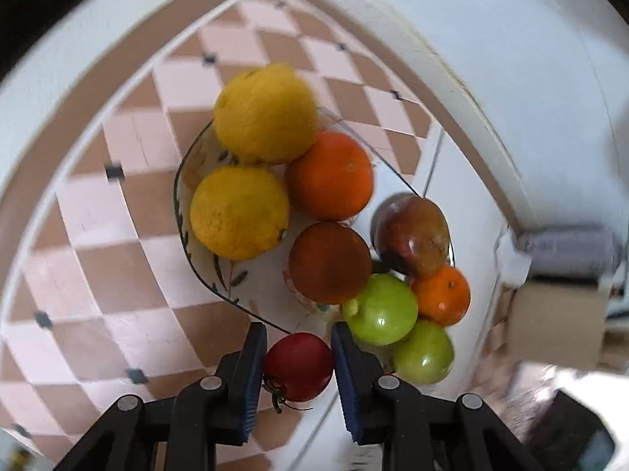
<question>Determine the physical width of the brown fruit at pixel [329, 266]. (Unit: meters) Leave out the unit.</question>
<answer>0.053</answer>
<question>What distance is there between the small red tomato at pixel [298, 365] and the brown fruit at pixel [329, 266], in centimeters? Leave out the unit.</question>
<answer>7.7</answer>
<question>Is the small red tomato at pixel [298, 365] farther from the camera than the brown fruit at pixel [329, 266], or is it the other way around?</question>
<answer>brown fruit</answer>
